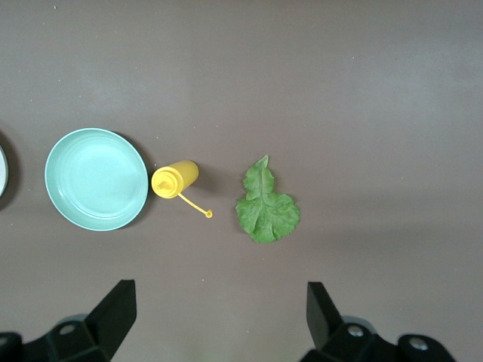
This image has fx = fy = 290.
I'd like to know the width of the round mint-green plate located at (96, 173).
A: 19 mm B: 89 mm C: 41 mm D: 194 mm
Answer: D
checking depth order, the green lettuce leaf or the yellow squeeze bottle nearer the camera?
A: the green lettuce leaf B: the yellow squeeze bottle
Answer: B
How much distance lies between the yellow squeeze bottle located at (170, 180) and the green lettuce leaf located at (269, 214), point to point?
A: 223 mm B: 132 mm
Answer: A
